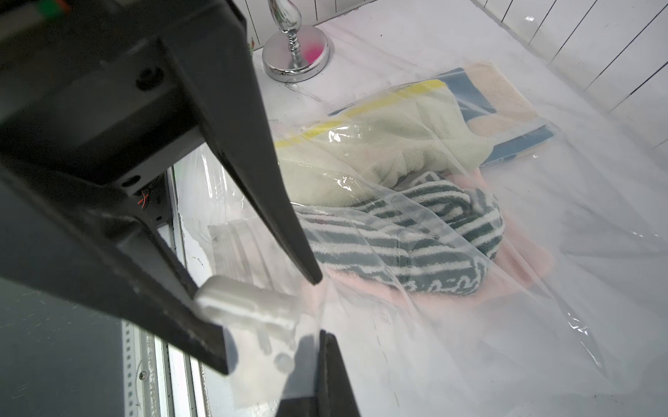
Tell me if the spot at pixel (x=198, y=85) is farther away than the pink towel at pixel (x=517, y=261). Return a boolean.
False
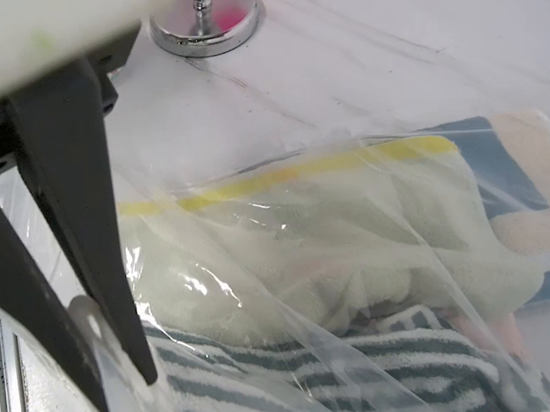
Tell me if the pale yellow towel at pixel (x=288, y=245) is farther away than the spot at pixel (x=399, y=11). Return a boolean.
False
